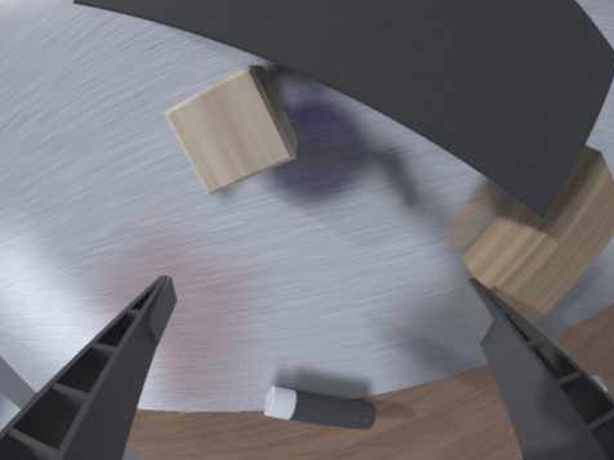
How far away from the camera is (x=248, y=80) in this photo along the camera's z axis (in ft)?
0.22

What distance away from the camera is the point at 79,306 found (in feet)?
0.46

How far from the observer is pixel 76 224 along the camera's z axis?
0.376ft

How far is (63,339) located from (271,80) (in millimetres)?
206

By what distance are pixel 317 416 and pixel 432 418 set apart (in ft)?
0.37

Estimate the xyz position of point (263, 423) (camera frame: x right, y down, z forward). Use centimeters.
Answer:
(-2.9, 14.2, 19.8)

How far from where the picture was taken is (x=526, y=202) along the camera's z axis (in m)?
0.07

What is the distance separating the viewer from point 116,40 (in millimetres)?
80

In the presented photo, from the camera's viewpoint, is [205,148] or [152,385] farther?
[152,385]

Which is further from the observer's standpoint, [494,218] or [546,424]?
[494,218]

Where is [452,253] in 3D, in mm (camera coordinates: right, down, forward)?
(61, 10, 123)

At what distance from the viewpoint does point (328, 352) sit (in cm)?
15.1

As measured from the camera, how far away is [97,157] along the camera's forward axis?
0.329 feet

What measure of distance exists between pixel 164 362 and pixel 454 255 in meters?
0.16

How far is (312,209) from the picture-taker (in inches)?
4.42

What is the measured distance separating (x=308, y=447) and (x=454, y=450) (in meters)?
0.17

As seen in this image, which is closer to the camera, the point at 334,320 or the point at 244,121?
the point at 244,121

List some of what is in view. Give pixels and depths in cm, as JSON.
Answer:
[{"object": "battery", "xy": [319, 409], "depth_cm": 15.7}, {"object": "box", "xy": [379, 19], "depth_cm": 5.0}, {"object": "block", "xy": [234, 129], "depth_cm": 7.3}]
